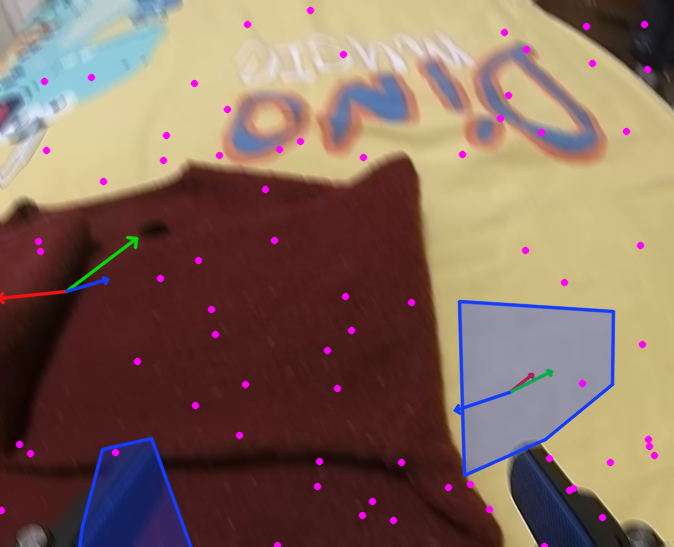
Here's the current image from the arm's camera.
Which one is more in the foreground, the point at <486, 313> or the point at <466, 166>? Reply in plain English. The point at <486, 313> is nearer the lens.
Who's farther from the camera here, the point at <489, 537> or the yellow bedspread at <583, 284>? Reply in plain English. The yellow bedspread at <583, 284>, it's more distant.
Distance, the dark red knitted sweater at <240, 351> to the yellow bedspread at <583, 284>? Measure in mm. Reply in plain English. Roughly 212 mm in a straight line.
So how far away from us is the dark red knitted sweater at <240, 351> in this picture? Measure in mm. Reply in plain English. Roughly 214 mm from the viewpoint.
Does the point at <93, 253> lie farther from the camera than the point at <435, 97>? no
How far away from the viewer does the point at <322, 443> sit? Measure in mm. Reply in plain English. I'd say 182 mm.
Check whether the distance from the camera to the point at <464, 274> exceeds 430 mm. no
